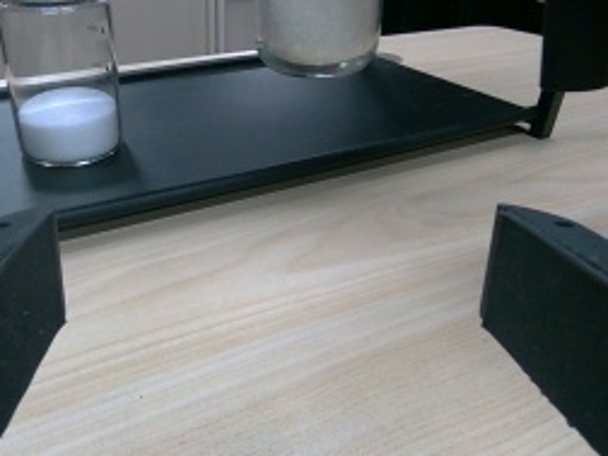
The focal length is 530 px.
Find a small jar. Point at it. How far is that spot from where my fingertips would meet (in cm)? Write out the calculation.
Where the fingertips would meet: at (273, 228), depth: about 11.4 cm
Small jar: at (54, 15), depth: about 24.4 cm
Forward = object depth - fingertip depth = 24.4 - 11.4 = 13.0 cm
Right of the fingertips: about -9.1 cm
Down from the fingertips: about -9.1 cm
Total distance = sqrt(forward^2 + right^2 + down^2) = sqrt(13.0^2 + (-9.1)^2 + (-9.1)^2) = 18.3 cm
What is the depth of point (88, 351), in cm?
17.8
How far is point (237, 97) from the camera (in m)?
0.384
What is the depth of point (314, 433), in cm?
14.9
